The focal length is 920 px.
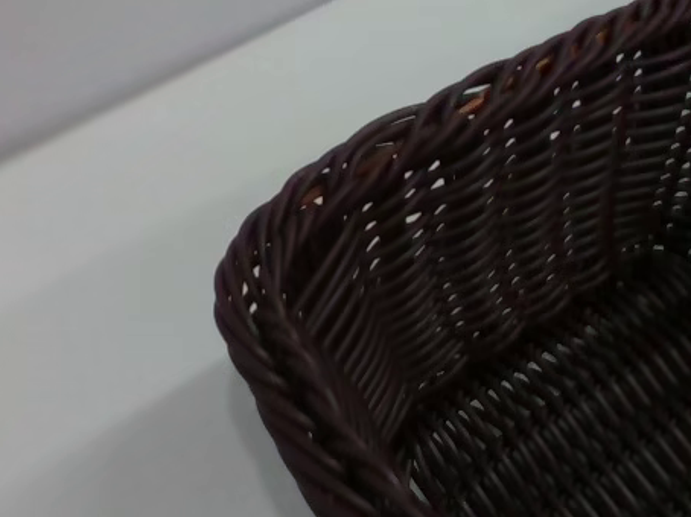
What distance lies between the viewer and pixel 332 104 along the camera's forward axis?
486mm

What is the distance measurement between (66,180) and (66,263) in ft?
0.186

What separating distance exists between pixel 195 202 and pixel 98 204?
5.2 cm

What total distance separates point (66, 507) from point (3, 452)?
0.042 metres

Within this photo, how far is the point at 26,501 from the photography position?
37.6 cm

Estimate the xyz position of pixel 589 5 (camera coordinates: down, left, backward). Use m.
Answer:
(-0.132, -0.127, -0.500)

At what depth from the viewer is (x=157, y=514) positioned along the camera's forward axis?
0.363 metres

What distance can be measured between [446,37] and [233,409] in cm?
23.7

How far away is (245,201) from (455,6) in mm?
165

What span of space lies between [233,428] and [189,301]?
0.232ft

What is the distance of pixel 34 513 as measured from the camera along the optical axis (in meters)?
0.372

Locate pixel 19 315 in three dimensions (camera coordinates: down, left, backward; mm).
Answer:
(27, 154, -434)

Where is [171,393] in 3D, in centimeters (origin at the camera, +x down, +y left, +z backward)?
(5.8, 7.5, -39.5)

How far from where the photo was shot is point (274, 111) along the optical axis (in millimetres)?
489

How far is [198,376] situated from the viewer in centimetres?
39.9

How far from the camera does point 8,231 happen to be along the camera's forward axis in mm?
466

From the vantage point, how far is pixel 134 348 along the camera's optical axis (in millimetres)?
412

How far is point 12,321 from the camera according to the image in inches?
17.00

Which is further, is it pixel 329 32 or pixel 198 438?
pixel 329 32
